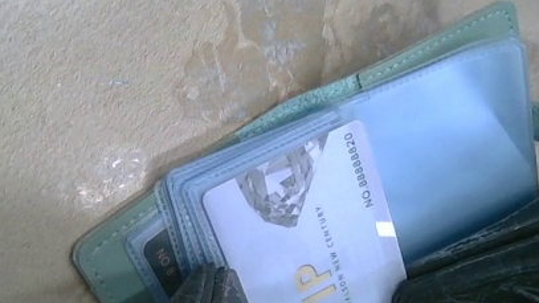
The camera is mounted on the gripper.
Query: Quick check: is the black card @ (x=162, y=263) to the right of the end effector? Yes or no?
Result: No.
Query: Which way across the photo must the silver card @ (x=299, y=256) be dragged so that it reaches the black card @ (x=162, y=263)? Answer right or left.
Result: Left.
